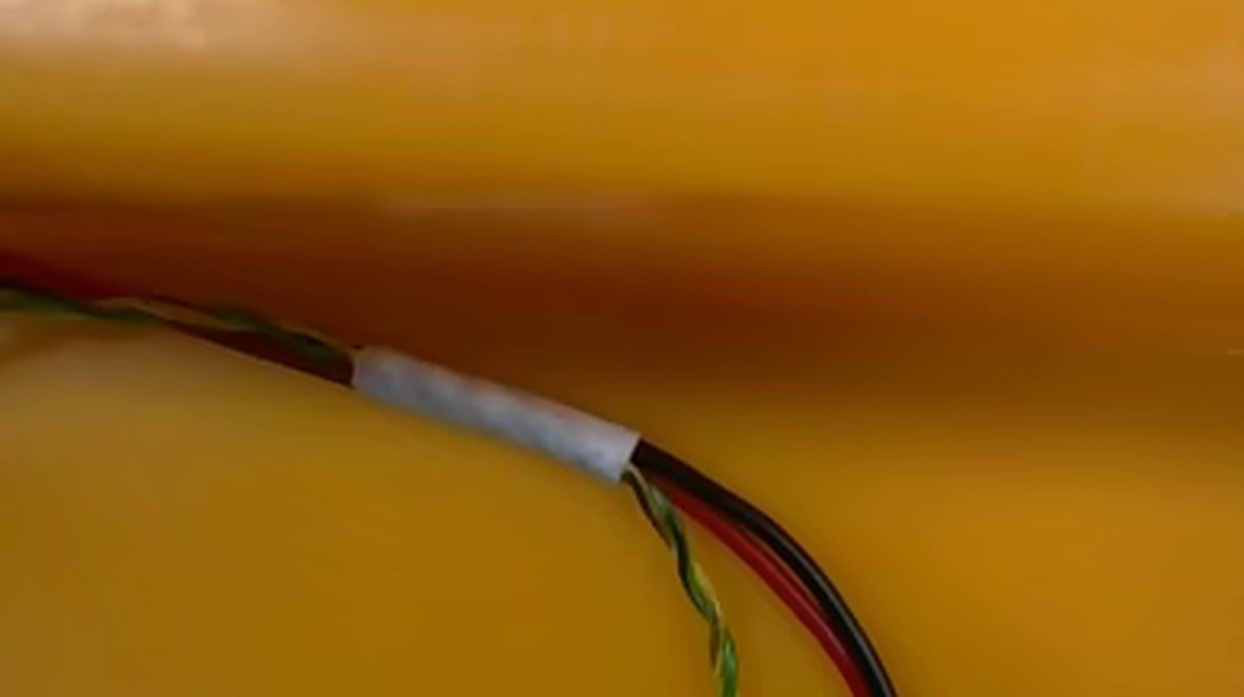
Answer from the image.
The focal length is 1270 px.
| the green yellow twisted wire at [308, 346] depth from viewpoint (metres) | 0.11 |
